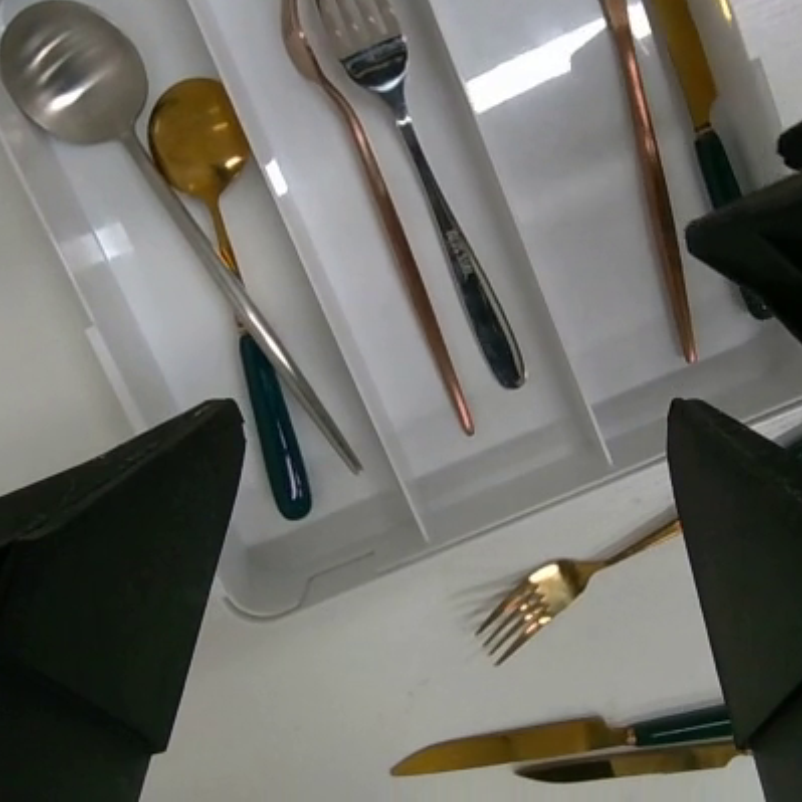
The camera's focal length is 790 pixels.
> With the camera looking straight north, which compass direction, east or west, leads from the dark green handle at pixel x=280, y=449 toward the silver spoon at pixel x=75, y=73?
west
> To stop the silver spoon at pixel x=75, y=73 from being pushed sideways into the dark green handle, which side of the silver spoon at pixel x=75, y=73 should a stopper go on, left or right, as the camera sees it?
right
